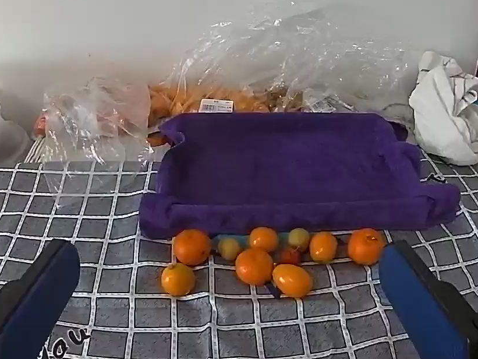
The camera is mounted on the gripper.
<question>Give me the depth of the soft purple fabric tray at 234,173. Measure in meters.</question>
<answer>0.493 m</answer>
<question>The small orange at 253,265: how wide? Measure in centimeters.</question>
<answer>3.9 cm</answer>
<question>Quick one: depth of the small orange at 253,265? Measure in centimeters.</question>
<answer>34.5 cm</answer>
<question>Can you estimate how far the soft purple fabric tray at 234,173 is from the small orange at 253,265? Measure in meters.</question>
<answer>0.170 m</answer>
